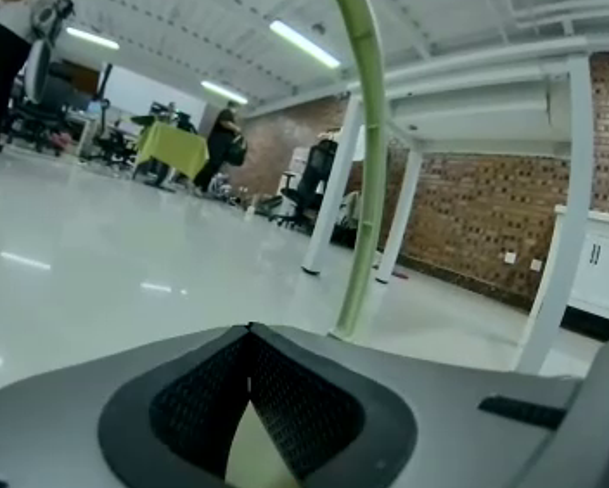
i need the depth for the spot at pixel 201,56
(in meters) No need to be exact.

4.24

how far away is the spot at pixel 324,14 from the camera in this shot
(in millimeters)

2723

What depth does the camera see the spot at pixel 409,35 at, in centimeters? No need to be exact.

258

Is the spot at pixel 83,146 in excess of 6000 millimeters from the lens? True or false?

false

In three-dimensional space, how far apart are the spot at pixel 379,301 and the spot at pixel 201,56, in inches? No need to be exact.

226

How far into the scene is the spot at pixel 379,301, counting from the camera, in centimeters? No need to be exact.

92

